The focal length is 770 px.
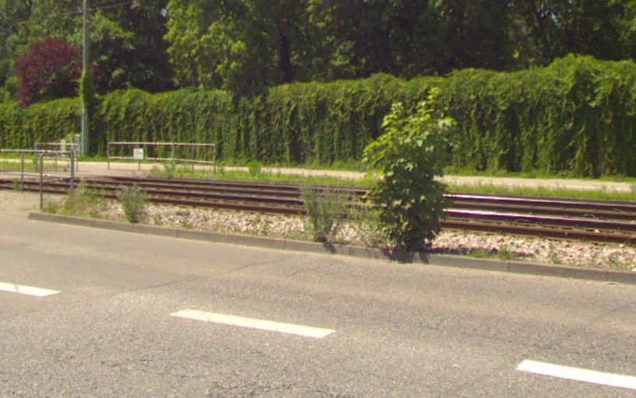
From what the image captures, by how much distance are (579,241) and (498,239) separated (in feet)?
4.11

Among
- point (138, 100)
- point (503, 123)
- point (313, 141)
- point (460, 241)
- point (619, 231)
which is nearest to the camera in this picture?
point (460, 241)

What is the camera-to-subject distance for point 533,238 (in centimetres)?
1156

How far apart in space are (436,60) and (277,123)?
699 cm

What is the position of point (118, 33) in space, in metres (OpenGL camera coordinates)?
(-10.49, 8.40, -39.53)

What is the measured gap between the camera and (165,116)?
106ft

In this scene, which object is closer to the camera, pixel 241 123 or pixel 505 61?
pixel 241 123

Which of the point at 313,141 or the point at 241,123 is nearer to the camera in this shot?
the point at 313,141

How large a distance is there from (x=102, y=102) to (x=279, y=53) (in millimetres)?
8529

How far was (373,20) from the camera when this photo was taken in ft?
99.7

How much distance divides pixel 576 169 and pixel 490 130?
276 cm

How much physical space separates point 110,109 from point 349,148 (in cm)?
1327

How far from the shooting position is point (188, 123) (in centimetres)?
3134

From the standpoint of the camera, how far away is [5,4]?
50.6 m

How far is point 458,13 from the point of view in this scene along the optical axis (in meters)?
32.1

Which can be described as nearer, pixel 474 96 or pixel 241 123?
pixel 474 96

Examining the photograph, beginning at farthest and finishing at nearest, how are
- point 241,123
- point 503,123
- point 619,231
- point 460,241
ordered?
point 241,123 > point 503,123 > point 619,231 > point 460,241

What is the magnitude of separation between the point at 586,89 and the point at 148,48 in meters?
25.7

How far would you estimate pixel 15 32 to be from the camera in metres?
52.0

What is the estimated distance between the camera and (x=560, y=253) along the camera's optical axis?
29.5ft

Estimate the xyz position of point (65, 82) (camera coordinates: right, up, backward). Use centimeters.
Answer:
(-1334, 599, -3981)

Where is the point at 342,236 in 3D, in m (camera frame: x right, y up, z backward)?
(0.31, -0.47, -10.45)

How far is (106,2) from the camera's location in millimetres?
44736
